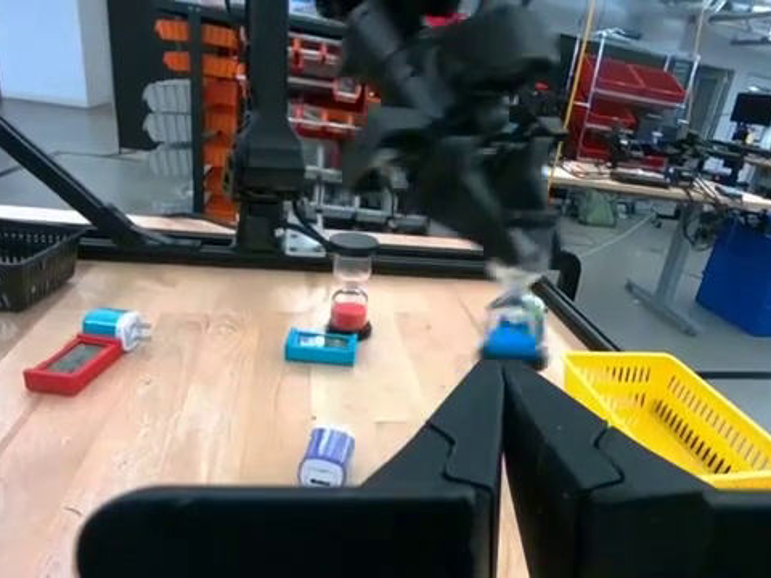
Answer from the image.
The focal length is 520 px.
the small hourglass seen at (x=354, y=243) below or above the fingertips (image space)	above
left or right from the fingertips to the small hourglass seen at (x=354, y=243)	left
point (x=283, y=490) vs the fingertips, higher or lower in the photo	lower
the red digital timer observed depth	376 mm
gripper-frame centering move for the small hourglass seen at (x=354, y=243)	left 104 mm, down 81 mm
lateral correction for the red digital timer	left
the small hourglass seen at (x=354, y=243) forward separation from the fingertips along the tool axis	399 mm
